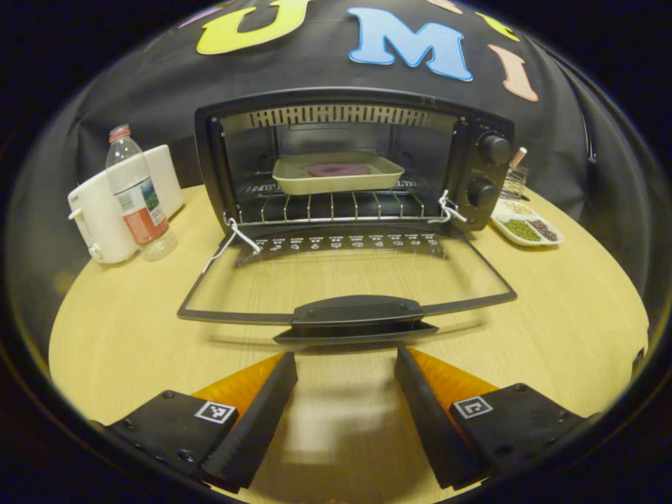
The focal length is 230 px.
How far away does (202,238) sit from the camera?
1.046 feet

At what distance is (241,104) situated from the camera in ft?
0.499

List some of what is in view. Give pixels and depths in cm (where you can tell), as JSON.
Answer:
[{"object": "small jar", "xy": [513, 182], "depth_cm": 37.9}, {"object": "round wooden table", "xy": [101, 336]}, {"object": "white appliance", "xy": [101, 217]}, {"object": "water bottle", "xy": [132, 192]}, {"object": "black electric oven", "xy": [353, 161]}, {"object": "door handle", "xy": [353, 311]}]

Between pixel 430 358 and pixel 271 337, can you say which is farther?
pixel 271 337

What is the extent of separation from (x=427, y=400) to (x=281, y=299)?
166mm

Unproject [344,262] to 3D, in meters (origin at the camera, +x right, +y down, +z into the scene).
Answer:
(0.010, 0.014, 0.249)

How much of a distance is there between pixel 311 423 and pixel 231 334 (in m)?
0.115

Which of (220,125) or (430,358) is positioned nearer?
(430,358)

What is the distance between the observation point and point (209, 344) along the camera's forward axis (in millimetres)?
168

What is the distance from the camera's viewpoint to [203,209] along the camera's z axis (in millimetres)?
400

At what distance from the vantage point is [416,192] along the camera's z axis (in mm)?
288

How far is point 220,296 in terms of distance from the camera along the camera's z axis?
0.206 metres

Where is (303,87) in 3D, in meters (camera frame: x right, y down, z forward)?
(-0.030, -0.167, 0.147)

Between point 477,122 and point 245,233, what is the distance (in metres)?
0.310

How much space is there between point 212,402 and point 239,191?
25.1 centimetres

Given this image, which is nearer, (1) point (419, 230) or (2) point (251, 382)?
(2) point (251, 382)

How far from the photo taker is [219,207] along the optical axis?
242 millimetres

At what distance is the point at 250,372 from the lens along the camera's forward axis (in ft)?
0.354
